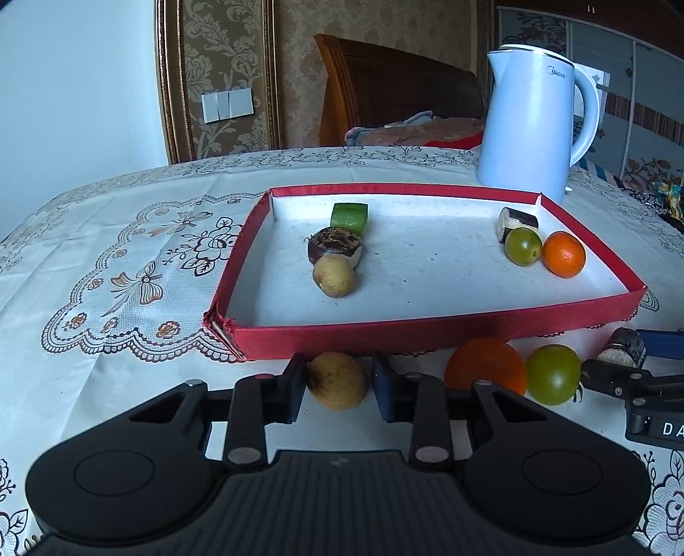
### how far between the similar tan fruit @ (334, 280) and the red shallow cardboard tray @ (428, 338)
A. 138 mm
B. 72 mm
B. 72 mm

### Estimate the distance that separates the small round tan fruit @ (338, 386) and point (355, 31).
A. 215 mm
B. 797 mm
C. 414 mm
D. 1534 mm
D. 1534 mm

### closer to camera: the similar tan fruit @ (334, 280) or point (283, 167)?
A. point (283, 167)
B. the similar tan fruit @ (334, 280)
B. the similar tan fruit @ (334, 280)

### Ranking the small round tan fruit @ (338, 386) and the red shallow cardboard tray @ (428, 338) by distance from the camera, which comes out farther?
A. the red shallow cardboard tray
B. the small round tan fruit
A. the red shallow cardboard tray

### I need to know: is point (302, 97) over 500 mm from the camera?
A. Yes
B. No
A. Yes

